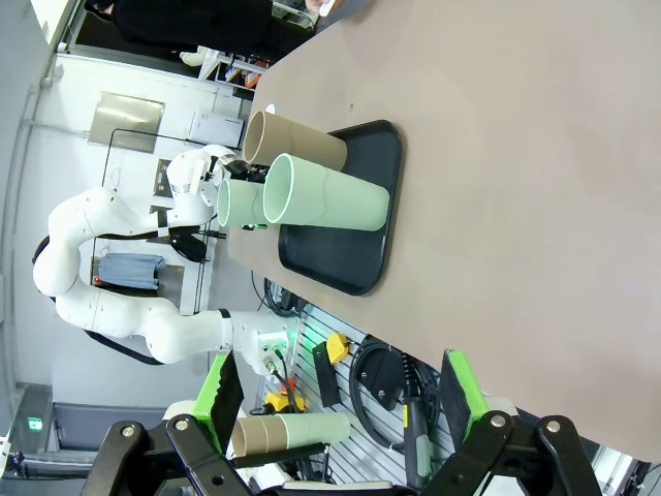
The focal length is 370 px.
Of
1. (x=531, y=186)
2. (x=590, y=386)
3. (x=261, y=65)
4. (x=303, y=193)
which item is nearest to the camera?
(x=590, y=386)

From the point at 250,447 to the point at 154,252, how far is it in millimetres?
3816

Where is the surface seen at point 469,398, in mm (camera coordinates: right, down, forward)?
(41, 43, 103)

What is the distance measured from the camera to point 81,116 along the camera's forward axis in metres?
3.193

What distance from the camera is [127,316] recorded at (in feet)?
2.735

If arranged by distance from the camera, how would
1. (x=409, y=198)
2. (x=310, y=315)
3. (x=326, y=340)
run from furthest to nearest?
(x=310, y=315) > (x=326, y=340) > (x=409, y=198)

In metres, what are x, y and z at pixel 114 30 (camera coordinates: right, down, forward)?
(-2.527, -2.585, 3.175)

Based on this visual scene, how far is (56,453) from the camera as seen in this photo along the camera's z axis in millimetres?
3054

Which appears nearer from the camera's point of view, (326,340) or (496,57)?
(496,57)

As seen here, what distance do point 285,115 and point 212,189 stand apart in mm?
262

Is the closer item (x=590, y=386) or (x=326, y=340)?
(x=590, y=386)

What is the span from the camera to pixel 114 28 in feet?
10.395

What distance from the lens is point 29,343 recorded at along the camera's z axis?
3.273 metres

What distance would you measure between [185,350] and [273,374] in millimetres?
241

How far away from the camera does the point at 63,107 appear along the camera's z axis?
10.032 feet

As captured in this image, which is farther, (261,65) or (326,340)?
(261,65)

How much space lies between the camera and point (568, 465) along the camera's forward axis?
0.240 feet

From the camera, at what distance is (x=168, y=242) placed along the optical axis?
394.6 cm

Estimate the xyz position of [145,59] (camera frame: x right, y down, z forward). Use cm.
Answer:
(-214.1, -222.1, 341.8)

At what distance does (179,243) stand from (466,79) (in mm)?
3911

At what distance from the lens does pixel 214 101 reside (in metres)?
3.909

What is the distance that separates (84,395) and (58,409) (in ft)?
1.623

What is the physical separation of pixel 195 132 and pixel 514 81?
403.7 centimetres
